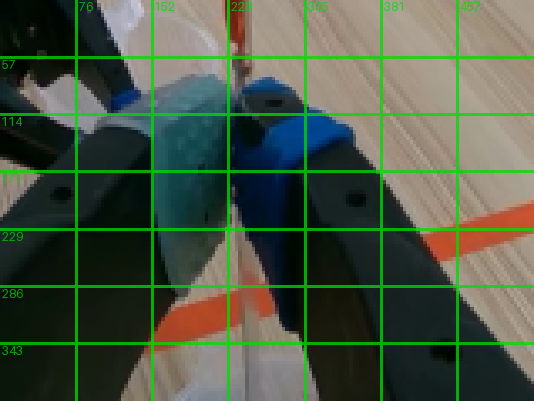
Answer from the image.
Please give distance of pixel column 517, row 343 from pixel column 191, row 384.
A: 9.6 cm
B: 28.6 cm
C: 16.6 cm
C
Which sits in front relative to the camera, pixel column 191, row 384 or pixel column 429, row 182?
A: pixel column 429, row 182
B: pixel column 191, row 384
B
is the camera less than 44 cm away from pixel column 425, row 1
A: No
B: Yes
A
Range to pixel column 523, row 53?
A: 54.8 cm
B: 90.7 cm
A
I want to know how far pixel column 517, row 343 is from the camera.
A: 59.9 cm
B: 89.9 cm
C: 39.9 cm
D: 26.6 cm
C
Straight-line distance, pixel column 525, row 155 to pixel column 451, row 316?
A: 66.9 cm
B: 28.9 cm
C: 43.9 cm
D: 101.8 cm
C
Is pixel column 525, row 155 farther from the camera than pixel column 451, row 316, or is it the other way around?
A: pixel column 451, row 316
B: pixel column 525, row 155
B
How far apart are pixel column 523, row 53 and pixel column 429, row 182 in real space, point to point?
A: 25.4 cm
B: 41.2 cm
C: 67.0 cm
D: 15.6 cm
D
